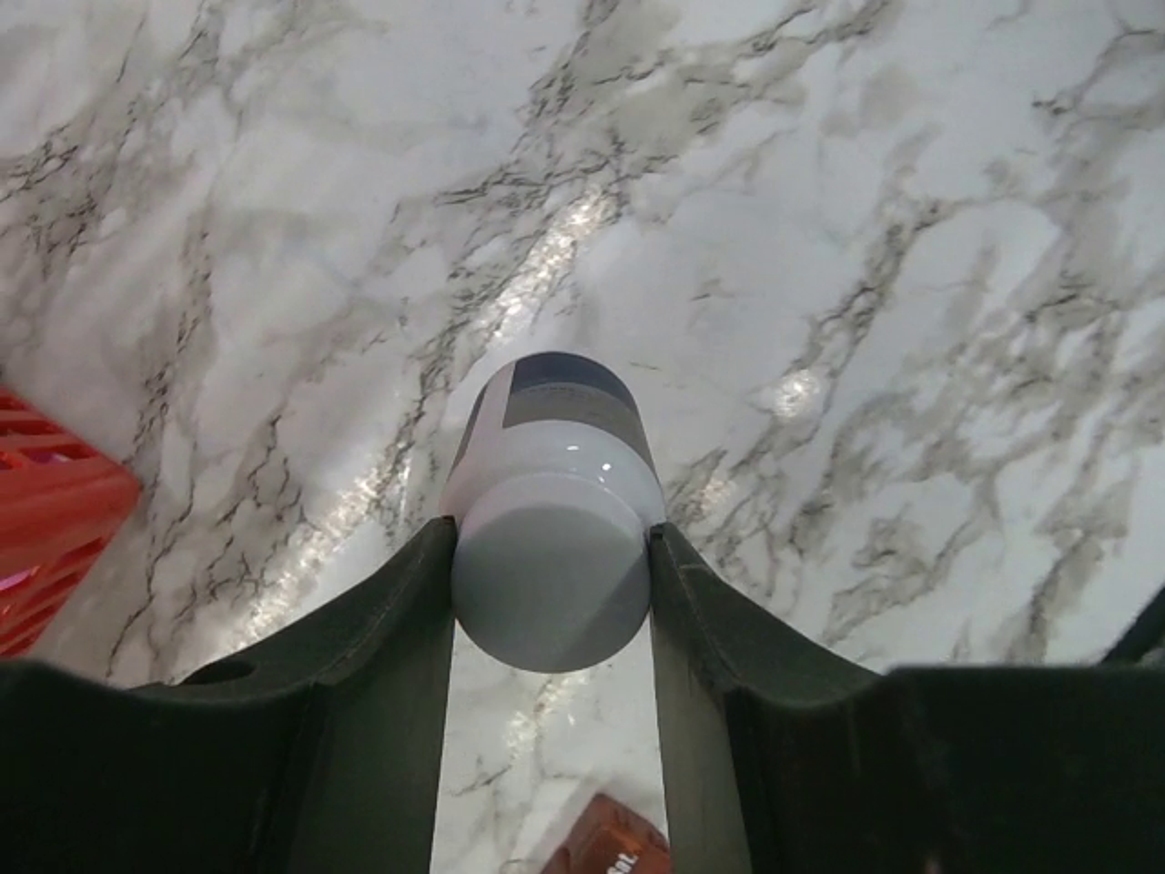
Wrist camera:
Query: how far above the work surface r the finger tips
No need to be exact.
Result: about 15cm
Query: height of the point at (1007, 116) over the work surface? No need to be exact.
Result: about 0cm
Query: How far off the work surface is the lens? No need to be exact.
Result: about 29cm
